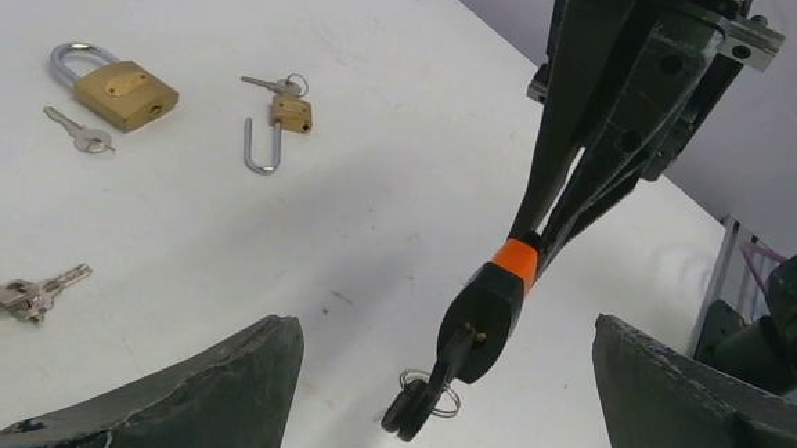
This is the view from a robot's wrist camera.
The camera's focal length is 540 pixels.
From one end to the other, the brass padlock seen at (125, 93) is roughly 0.08 m.
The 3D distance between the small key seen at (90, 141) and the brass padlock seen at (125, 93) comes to 0.04 m.
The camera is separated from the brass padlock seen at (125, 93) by 0.35 m.
